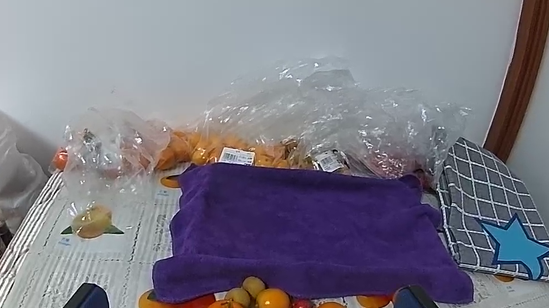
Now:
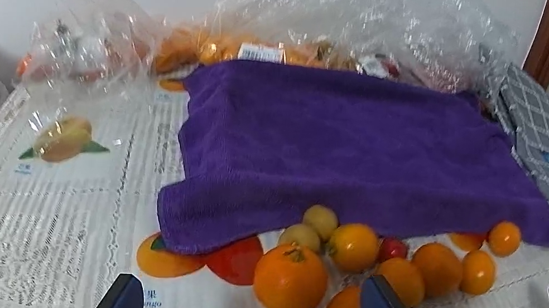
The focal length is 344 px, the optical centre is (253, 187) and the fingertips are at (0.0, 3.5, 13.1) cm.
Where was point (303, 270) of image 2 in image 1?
out of view
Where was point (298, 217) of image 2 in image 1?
[240, 283]
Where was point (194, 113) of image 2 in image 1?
[182, 209]
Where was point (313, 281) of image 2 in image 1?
out of view
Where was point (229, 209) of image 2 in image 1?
[198, 277]
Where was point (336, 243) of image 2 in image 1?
[259, 300]
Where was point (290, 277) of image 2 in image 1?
out of view
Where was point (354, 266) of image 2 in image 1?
out of view
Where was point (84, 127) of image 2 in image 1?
[106, 214]
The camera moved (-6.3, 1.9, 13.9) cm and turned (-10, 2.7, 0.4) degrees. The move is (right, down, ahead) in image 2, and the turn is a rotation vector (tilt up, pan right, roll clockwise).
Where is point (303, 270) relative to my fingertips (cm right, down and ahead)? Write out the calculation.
Match in image 1: out of view, so can't triangulate
Depth by eye ≈ 18.3 cm
Right of the camera = (x − centre x) × depth / focal length = (303 − 253) × 18.3 / 344 = 2.7 cm
Down from the camera = (y − centre y) × depth / focal length = (270 − 187) × 18.3 / 344 = 4.4 cm
From the fingertips = (right, down, depth) − fingertips = (2.7, 4.4, 18.3) − (0.0, 3.5, 13.1) = (2.7, 0.9, 5.2) cm
Is that point where the fingertips would close? no
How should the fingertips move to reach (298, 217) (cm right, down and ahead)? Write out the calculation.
Match in image 1: (240, 283)
Lens distortion: small
Without the rotation = (240, 283) rotated by (10, -2.7, -0.4) degrees = (225, 221)
Disparity in x = 225 − 298 = -73 px
Pixels from centre = 225 − 253 = -28 px
Depth = (focal length × move right − pixels from centre × move ahead) / disparity = (344 × (-6.3) − (-28) × 13.9) / (-73) = (-2167.2 − (-389.2)) / (-73) = -1778 / (-73) = 24.4 cm
Right of the camera = (x − centre x) × depth / focal length = (298 − 253) × 24.4 / 344 = 3.2 cm
Down from the camera = (y − centre y) × depth / focal length = (217 − 187) × 24.4 / 344 = 2.1 cm
From the fingertips = (right, down, depth) − fingertips = (3.2, 2.1, 24.4) − (0.0, 3.5, 13.1) = (3.2, -1.4, 11.3) cm
Is that point where the fingertips would close? no
